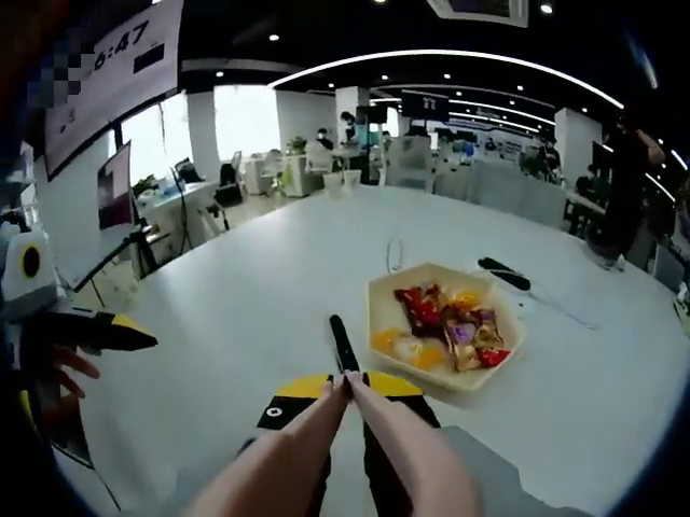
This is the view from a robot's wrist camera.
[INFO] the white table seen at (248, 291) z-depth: 357mm
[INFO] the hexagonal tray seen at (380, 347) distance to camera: 226mm
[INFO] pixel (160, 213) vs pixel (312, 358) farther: pixel (160, 213)
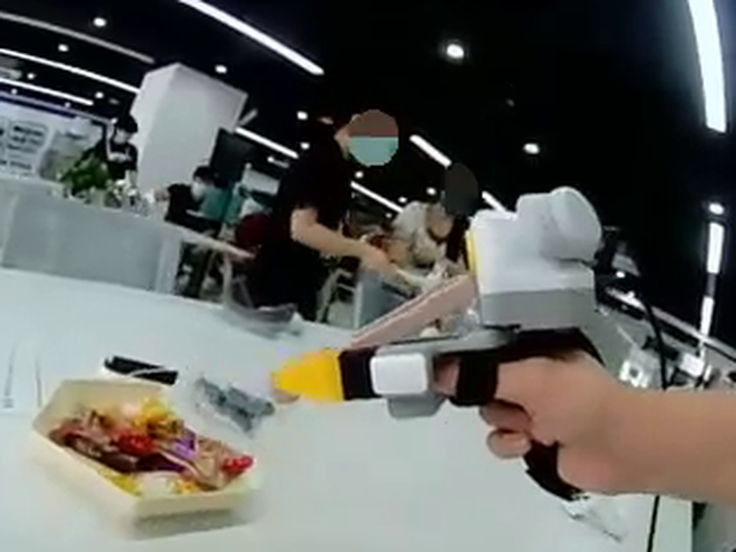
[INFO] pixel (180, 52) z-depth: 5132mm
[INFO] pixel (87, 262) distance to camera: 1020mm
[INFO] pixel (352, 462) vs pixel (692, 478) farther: pixel (352, 462)
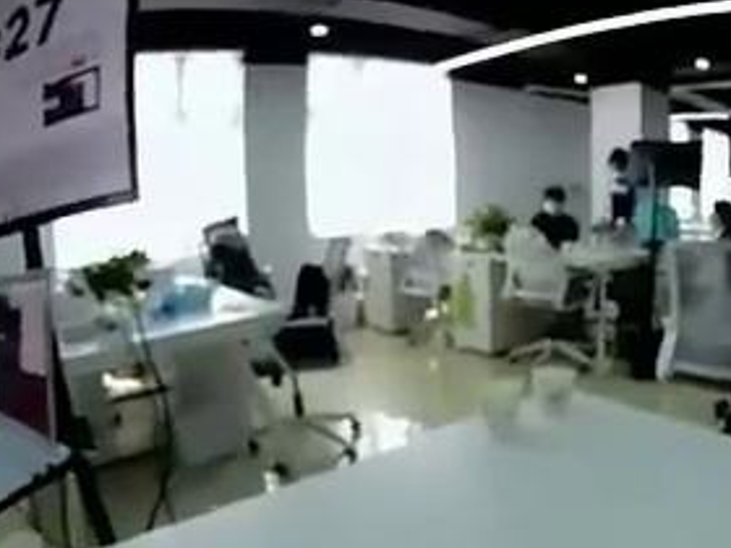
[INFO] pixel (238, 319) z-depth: 2199mm
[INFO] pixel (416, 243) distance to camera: 4689mm
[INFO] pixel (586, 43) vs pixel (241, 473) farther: pixel (586, 43)
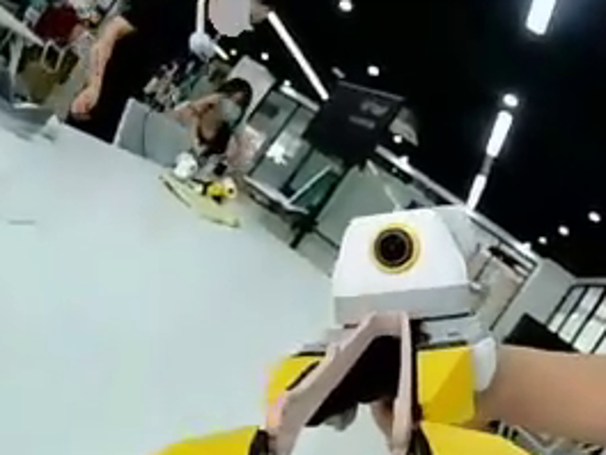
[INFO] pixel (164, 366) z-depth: 525mm
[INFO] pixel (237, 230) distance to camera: 1598mm
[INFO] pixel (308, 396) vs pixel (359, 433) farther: pixel (359, 433)
